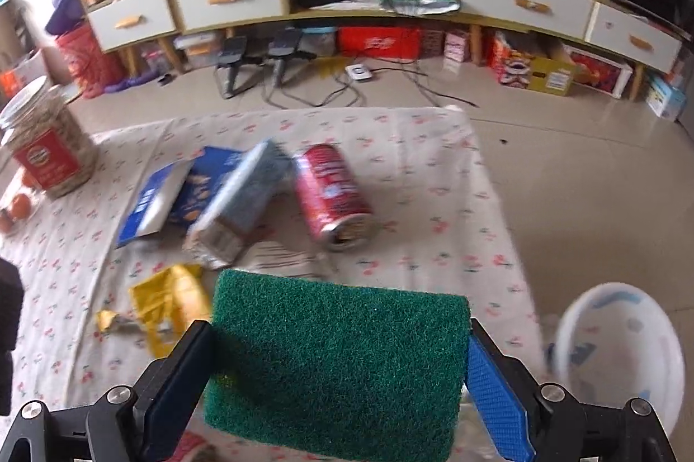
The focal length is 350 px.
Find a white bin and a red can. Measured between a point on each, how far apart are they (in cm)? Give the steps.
White bin: at (618, 363), depth ≈ 29.7 cm
Red can: at (334, 197), depth ≈ 26.1 cm
Gap across the image ≈ 39.9 cm
Depth gap = 29.7 − 26.1 = 3.6 cm
Total distance = √(gap across the image² + depth gap²) = √(39.9² + 3.6²) = 40.1 cm
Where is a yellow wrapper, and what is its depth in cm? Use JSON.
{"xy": [171, 303], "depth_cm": 26.0}
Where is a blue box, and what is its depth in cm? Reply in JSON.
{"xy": [183, 200], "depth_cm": 30.7}
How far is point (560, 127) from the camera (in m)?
0.849
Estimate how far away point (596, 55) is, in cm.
87.4
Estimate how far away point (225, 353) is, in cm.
10.1
